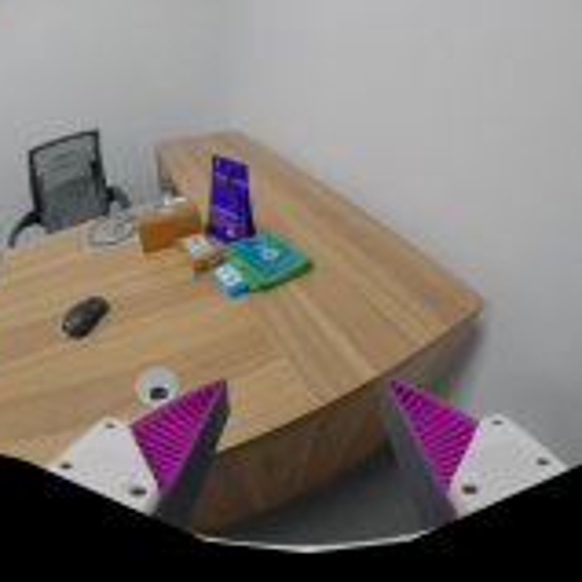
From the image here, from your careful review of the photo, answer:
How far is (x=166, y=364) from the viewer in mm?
479

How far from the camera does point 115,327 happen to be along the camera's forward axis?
1.709 feet

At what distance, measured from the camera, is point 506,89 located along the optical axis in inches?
18.11

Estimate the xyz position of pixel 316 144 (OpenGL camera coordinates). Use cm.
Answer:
(9.1, 54.1, -109.9)

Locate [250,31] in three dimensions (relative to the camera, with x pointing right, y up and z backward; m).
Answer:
(-0.218, 1.243, -1.158)

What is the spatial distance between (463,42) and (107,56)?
179.2 centimetres

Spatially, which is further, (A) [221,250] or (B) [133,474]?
(A) [221,250]

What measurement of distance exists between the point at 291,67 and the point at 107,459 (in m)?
1.340

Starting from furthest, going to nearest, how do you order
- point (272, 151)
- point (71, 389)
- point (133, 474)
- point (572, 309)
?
point (272, 151)
point (572, 309)
point (71, 389)
point (133, 474)

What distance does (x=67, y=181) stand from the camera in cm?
111.9

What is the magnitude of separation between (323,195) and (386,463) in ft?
3.470

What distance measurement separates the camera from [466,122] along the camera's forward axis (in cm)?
58.8

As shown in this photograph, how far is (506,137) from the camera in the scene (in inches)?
20.36

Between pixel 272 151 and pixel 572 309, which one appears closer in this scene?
pixel 572 309

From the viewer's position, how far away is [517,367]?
27.07 inches

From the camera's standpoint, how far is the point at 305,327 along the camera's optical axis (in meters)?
0.565

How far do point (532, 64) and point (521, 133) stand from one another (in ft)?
0.556

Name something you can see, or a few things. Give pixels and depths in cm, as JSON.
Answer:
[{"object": "purple upright box", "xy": [228, 199], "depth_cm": 68.8}, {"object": "small dark mouse", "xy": [82, 316], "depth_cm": 49.5}, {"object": "wooden table", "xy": [301, 312], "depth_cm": 59.2}, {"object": "teal book", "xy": [258, 269], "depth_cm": 63.3}, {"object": "black office chair", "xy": [64, 184], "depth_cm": 111.2}]
